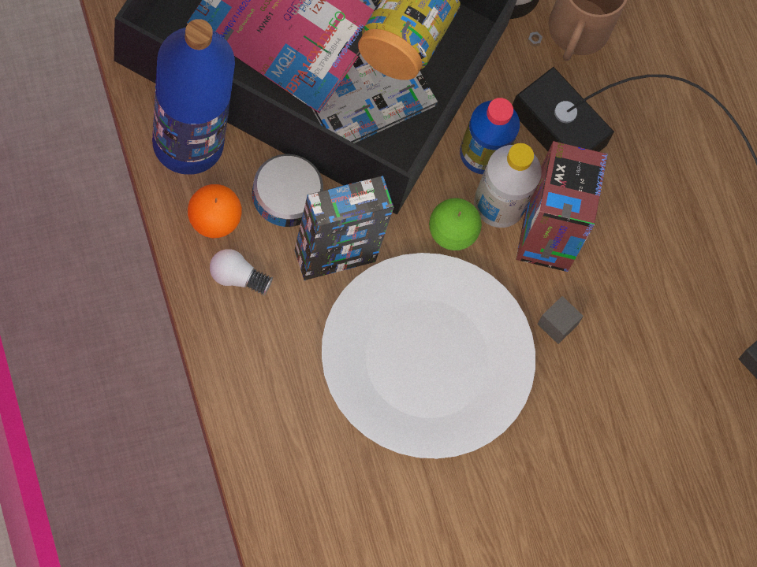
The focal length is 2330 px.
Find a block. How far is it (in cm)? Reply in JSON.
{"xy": [560, 320], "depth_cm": 279.9}
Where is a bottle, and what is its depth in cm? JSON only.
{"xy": [507, 185], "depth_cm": 276.1}
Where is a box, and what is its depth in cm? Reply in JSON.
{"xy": [343, 227], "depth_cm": 267.7}
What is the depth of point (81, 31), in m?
3.554
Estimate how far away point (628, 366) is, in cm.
282.7
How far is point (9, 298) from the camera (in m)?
3.398
